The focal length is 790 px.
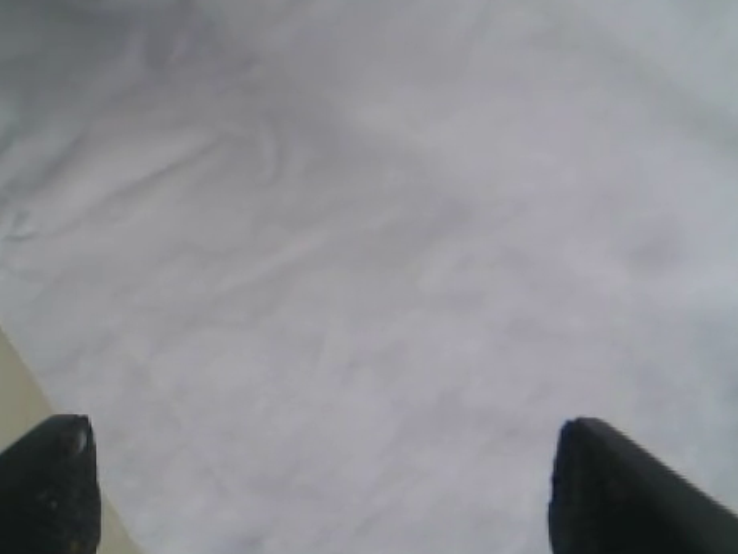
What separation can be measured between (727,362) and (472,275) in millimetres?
64

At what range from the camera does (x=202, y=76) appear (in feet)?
0.80

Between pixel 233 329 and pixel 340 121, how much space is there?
6.9 centimetres

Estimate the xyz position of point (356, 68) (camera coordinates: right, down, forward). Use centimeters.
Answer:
(-0.4, -6.2, 23.5)

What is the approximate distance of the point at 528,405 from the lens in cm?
20.4

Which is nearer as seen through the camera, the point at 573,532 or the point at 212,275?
the point at 573,532

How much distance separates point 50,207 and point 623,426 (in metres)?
0.18

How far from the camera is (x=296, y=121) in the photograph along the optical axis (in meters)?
0.23

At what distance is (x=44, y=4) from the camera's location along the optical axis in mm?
258

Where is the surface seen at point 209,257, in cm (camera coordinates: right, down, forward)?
(-4.7, -0.6, 22.9)

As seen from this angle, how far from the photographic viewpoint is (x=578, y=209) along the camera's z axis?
0.703 ft

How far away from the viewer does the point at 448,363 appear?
210 mm

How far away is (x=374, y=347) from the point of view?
21.5cm

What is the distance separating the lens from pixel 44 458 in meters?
0.10

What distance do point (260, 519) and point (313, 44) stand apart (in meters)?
0.14

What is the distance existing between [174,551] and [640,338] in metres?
0.13

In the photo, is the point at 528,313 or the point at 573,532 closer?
the point at 573,532

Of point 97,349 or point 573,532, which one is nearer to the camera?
point 573,532

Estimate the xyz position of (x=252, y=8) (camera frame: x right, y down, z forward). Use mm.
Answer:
(-36, -84, 245)

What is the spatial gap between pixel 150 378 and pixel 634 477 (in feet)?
0.51

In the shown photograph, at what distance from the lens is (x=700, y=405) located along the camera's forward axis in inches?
7.79
